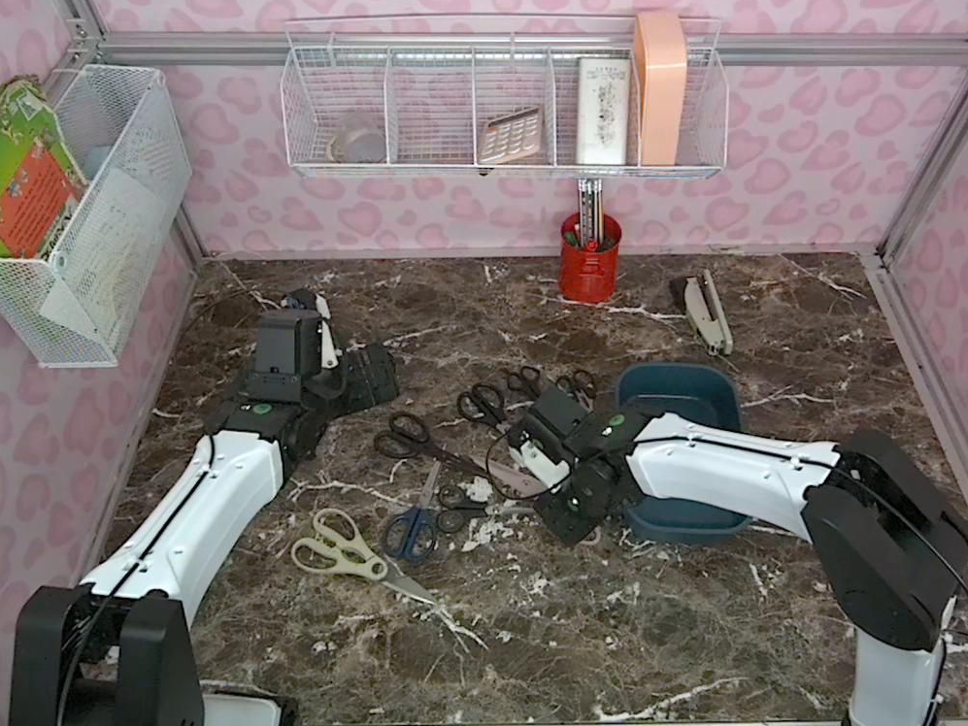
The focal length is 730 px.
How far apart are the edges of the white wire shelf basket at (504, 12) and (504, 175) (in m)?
0.23
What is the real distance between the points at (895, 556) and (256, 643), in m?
0.69
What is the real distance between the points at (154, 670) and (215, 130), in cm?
86.3
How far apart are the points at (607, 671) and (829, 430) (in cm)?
45.6
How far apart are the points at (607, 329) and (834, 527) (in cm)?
66.8
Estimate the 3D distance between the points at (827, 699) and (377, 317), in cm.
78.5
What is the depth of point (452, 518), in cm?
93.1
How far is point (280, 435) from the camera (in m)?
0.60
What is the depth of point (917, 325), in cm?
118.7
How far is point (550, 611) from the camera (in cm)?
86.2
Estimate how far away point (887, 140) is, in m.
1.11
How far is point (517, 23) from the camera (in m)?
0.97
